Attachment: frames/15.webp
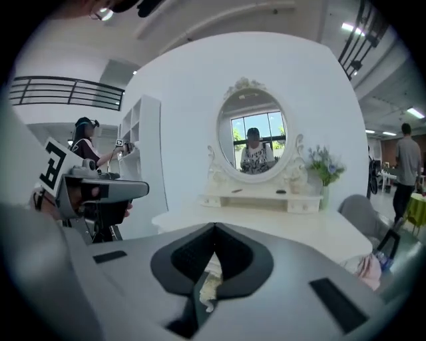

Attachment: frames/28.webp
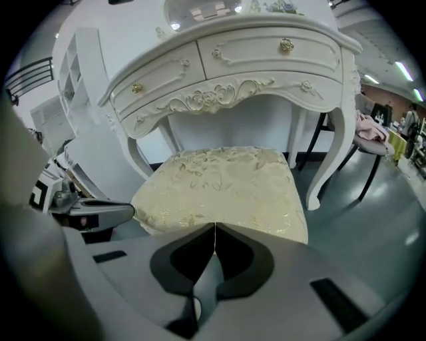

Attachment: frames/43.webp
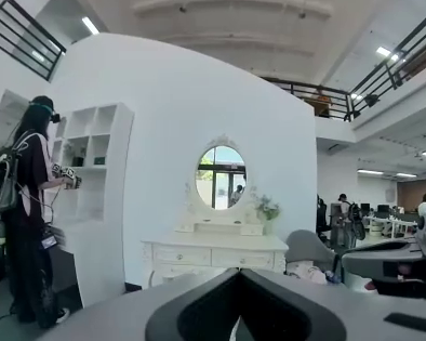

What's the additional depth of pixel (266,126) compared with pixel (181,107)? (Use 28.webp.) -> 37.2 cm
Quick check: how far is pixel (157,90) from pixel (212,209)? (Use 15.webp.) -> 166.7 cm
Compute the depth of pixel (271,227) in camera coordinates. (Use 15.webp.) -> 36.1 cm
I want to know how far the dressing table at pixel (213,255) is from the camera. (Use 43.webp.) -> 97.0 cm
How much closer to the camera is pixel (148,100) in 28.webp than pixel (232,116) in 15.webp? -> 42.5 cm
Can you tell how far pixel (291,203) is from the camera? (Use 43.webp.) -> 134.4 cm
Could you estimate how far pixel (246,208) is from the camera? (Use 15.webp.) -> 57.5 cm
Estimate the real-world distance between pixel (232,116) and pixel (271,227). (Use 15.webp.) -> 71.0 cm
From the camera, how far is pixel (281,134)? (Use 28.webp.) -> 63.6 cm
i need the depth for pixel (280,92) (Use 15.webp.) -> 47.6 cm
